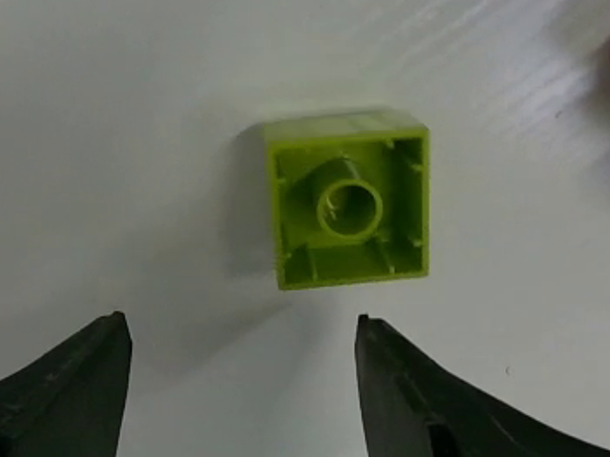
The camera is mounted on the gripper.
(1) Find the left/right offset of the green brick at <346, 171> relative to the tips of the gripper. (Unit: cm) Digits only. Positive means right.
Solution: 2.2
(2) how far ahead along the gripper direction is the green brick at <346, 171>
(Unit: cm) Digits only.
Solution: 1.5
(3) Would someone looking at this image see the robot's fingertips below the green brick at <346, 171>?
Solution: yes
